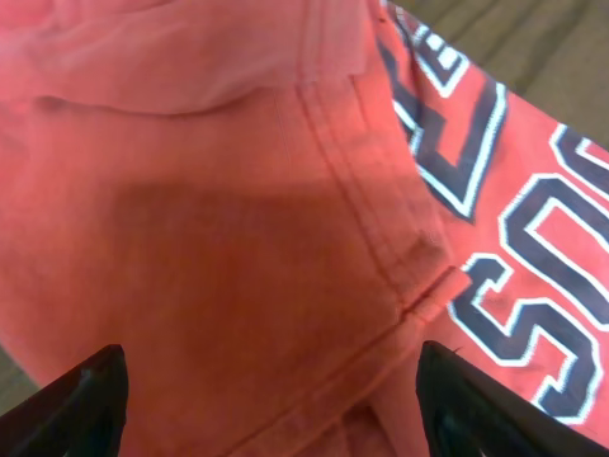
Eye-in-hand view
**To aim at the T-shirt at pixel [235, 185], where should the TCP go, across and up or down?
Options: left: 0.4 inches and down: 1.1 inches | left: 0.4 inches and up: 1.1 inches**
left: 0.4 inches and up: 1.1 inches

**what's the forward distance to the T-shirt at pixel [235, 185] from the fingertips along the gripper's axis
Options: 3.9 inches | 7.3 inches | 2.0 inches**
2.0 inches

